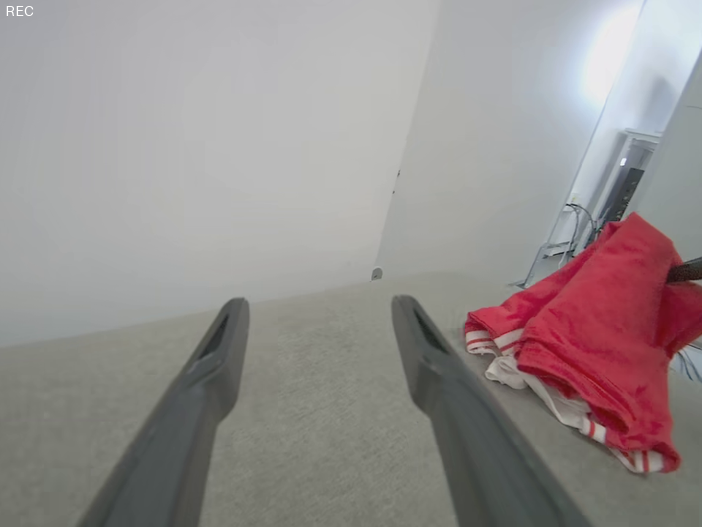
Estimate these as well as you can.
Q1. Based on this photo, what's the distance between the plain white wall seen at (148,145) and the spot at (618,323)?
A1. 50.7 cm

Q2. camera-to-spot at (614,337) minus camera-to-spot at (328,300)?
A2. -9.4 cm

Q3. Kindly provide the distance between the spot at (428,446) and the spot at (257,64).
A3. 44.4 cm

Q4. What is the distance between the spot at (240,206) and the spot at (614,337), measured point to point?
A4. 44.6 cm

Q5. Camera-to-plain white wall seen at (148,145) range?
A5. 38.4 cm

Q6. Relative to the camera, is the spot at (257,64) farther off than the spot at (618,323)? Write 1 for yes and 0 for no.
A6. 1

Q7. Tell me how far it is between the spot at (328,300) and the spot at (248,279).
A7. 18.5 cm

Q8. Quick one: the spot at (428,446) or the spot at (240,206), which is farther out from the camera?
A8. the spot at (240,206)

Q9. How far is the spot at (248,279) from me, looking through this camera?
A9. 55.1 cm

